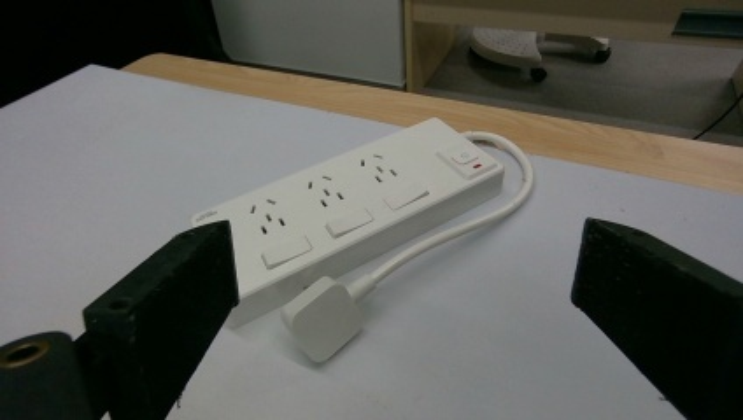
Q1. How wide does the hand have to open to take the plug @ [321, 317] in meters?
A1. 0.036

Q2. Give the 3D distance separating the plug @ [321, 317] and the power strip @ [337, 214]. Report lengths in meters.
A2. 0.078

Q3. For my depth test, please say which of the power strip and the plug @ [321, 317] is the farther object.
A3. power strip

